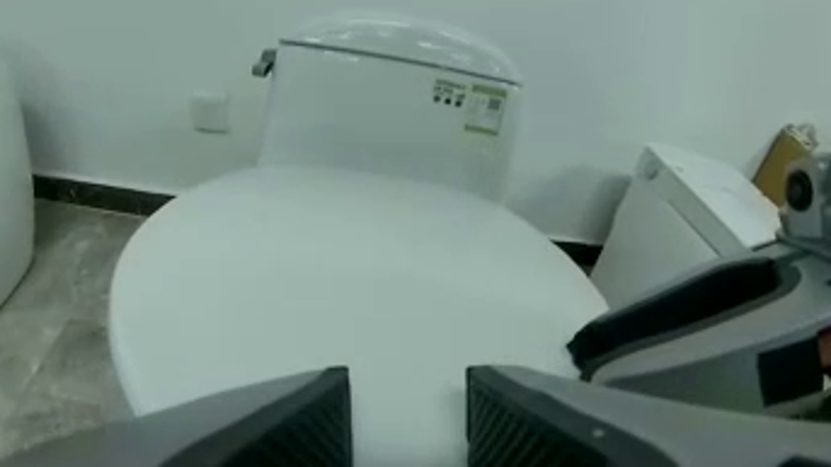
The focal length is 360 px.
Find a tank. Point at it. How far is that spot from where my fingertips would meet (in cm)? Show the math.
Where the fingertips would meet: at (435, 360), depth ~ 11.0 cm
Tank: at (376, 93), depth ~ 51.7 cm
Forward = object depth - fingertip depth = 51.7 - 11.0 = 40.7 cm
Right of the fingertips ~ -5.6 cm
Down from the fingertips ~ -19.9 cm
Distance = sqrt(forward**2 + right**2 + down**2) = sqrt(40.7**2 + (-5.6)**2 + (-19.9)**2) = 45.6 cm
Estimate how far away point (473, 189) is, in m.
0.566
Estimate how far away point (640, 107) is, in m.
0.896
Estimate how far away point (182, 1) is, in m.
0.685
